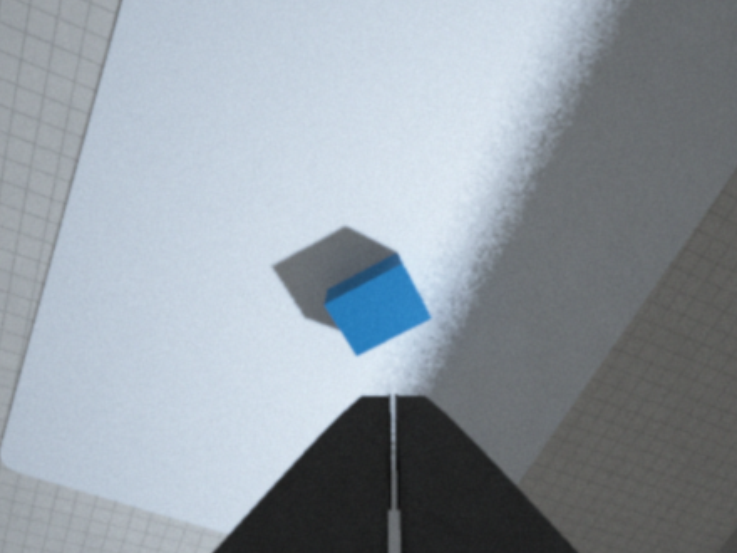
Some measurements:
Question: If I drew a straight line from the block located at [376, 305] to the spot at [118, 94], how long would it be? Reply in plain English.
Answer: Straight-line distance, the block located at [376, 305] to the spot at [118, 94]: 7.7 in.

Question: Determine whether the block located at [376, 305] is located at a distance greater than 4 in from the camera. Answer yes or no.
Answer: Yes.

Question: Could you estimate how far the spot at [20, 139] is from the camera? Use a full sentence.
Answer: The spot at [20, 139] has a depth from the camera of 10.0 in.

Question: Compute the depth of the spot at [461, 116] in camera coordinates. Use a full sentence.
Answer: From the viewpoint of this photo, the spot at [461, 116] is 10.1 in away.

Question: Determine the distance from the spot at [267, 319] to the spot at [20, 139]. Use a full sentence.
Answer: The spot at [267, 319] and the spot at [20, 139] are 7.1 in apart.

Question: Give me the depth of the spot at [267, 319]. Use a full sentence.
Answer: In this image, the depth of the spot at [267, 319] is roughly 11.5 in.

